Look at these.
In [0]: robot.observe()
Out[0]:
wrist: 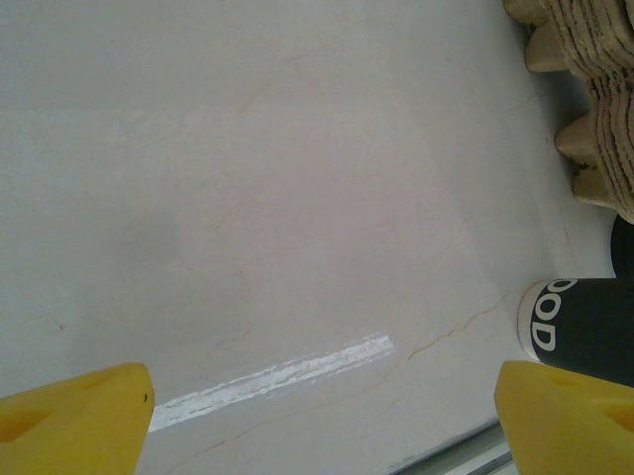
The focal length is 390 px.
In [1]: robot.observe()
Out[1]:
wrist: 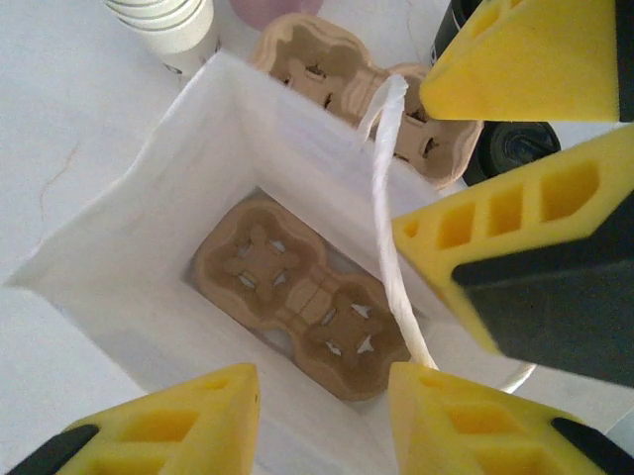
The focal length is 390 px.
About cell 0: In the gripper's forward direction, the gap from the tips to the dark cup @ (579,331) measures 12 cm.
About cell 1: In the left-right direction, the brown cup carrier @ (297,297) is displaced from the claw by 2 cm to the left.
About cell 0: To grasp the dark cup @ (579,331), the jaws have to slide right.
